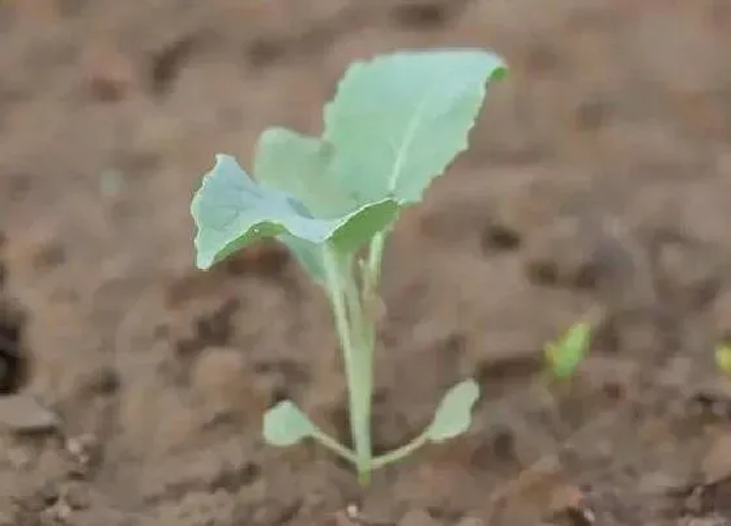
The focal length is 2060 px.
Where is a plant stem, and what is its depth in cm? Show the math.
Location: (354, 353)
Endpoints: (333, 248), (367, 483)
Size in pixels = √((367 - 333)² + (483 - 248)²) = 237 px
Real size ≈ 5.2 cm
Depth = focal length · real size / size in pixels = 2060 · 5.2 / 237 = 45.2 cm
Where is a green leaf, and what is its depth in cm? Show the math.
Location: (269, 217)
Endpoints: (191, 209), (389, 222)
Size in pixels = √((389 - 191)² + (222 - 209)²) = 198 px
Real size ≈ 3.9 cm
Depth = focal length · real size / size in pixels = 2060 · 3.9 / 198 = 40.6 cm
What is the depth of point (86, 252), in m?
0.51
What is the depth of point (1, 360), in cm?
48.6
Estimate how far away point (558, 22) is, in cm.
59.1
